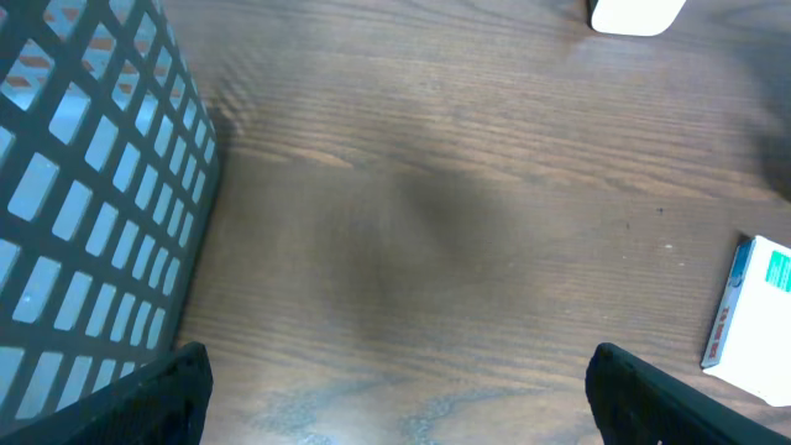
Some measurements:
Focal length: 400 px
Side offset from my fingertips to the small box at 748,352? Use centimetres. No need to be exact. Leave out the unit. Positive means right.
27
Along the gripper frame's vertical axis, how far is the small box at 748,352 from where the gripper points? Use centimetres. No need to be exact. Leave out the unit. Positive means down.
15
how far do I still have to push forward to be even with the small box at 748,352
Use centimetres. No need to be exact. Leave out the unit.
16
